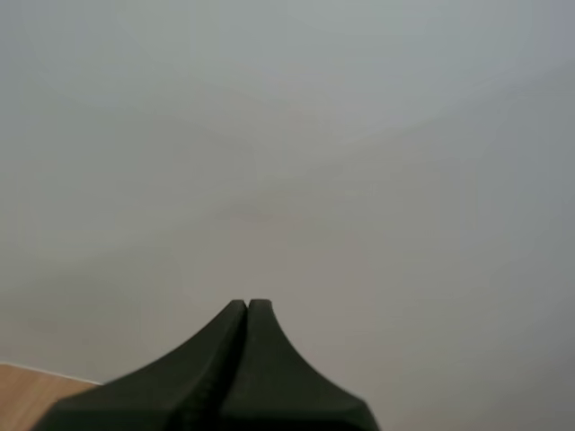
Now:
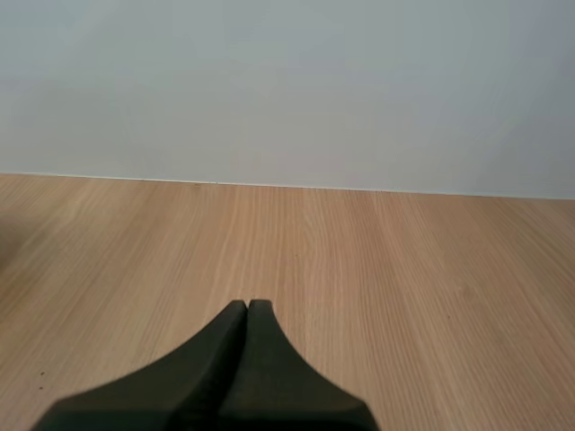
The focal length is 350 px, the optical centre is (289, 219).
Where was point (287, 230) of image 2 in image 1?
out of view
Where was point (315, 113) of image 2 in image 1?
hidden
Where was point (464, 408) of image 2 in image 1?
out of view
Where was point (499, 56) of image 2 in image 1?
[474, 363]
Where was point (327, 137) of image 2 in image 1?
hidden
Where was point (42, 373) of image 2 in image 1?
out of view
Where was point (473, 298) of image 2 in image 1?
out of view
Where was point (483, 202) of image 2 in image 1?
out of view
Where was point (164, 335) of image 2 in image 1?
out of view
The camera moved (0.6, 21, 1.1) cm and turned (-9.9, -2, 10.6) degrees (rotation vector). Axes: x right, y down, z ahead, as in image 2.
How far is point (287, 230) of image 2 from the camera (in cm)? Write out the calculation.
Match in image 1: out of view, so can't triangulate
Depth by eye ≈ 36.5 cm
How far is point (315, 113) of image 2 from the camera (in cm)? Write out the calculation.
Match in image 1: hidden, so can't triangulate
Depth by eye ≈ 38.1 cm
